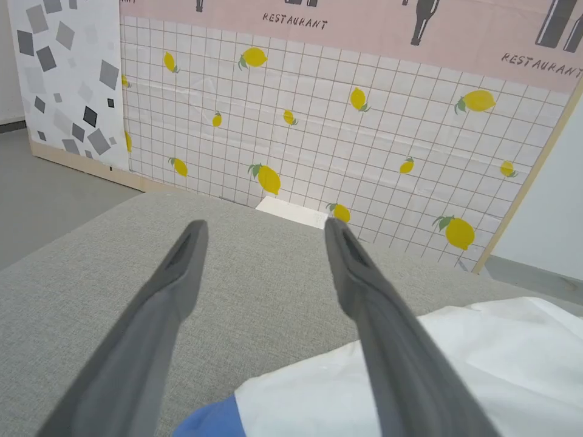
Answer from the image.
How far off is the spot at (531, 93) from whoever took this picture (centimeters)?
About 75.0 cm from the camera.

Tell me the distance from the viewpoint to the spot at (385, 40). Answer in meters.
Roughly 0.766 m.

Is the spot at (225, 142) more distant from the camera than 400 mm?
Yes

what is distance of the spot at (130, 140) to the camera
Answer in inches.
Estimated at 42.2 in.

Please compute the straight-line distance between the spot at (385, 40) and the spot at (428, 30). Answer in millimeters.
Best guess: 97 mm.

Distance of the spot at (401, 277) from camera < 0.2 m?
No

